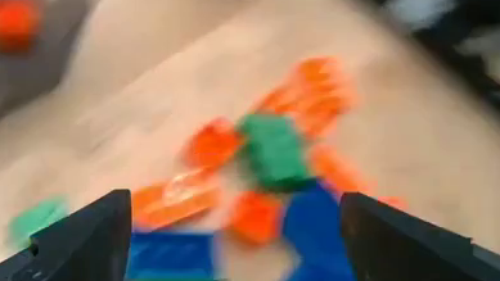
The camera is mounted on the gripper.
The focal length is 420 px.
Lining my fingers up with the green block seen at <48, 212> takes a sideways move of 103 millimetres left.
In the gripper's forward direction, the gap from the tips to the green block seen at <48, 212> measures 132 millimetres.
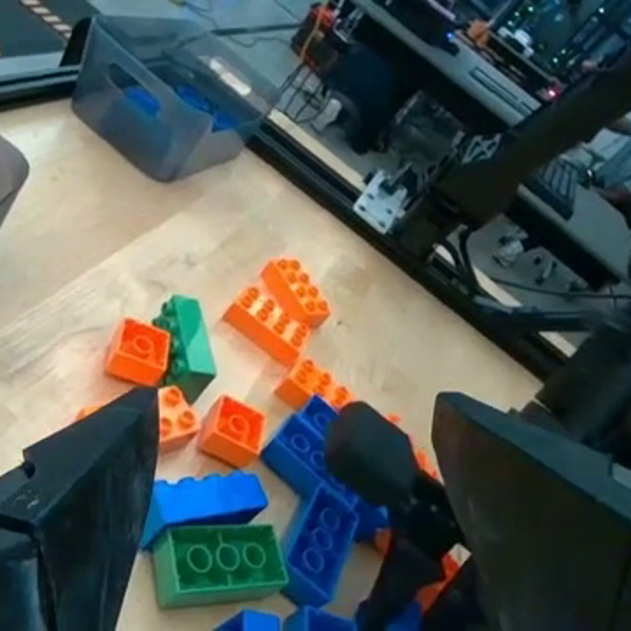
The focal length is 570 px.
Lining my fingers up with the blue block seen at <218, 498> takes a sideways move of 24 millimetres left.
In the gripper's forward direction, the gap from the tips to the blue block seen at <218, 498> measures 146 millimetres.
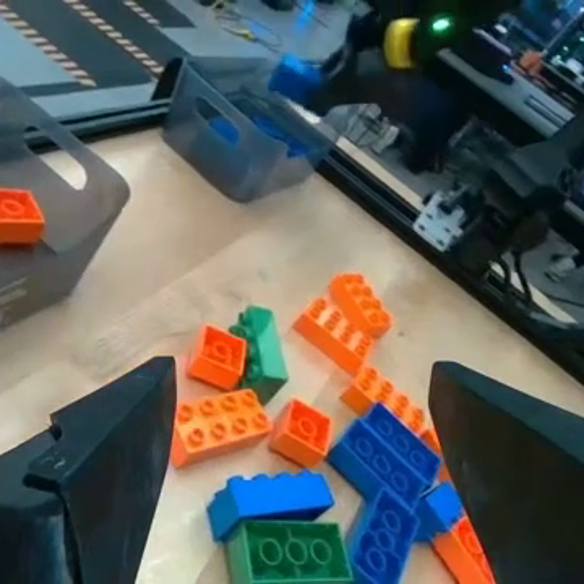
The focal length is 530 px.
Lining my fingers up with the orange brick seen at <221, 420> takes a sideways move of 32 millimetres left.
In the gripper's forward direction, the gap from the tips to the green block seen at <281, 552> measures 118 millimetres.
